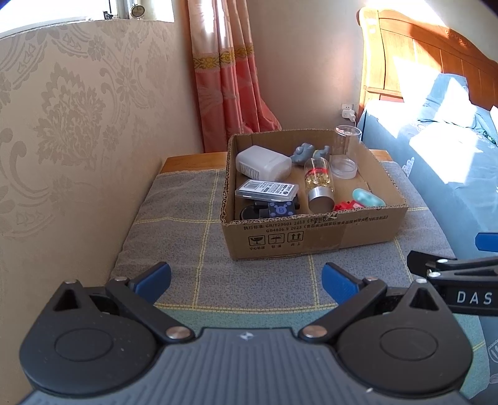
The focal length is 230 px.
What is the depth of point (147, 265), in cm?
30.5
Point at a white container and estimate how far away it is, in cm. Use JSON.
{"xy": [256, 162], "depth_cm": 38.1}
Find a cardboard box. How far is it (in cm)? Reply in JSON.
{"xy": [307, 232], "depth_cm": 27.7}
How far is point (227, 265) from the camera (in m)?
0.312
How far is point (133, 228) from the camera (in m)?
0.372
